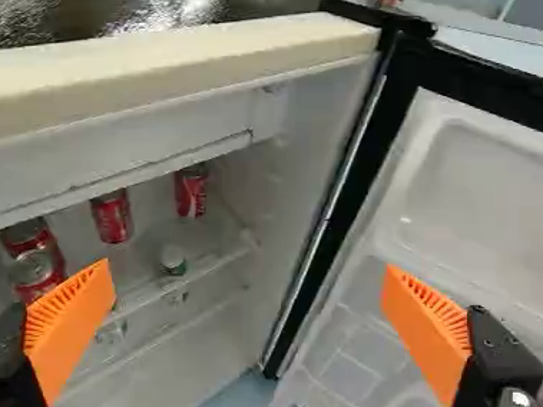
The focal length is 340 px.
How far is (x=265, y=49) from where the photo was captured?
228 millimetres

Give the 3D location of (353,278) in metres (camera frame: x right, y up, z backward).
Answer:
(0.094, -0.088, -0.406)

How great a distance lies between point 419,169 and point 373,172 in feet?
0.174

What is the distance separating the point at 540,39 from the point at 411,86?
3.895 metres

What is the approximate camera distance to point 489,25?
3.107 m

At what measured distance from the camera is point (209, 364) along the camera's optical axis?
0.807m

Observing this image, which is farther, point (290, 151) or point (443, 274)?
point (290, 151)

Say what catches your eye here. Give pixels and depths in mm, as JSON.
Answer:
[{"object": "single red can", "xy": [113, 214], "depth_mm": 514}, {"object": "boxy fridge", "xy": [138, 69], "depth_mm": 181}, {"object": "door", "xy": [539, 198], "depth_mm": 300}]

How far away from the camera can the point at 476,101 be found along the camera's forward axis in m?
0.283

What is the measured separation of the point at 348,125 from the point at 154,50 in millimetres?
224

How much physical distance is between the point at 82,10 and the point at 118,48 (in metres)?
0.068

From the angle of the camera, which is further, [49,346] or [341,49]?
[341,49]

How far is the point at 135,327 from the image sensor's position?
64.6 centimetres

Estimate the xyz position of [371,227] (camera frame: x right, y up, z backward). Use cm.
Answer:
(9.8, -2.4, -34.3)

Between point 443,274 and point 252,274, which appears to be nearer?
point 443,274

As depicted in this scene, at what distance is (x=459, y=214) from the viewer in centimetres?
34.3

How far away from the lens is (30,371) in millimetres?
108

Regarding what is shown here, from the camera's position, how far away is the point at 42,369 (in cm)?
11.4
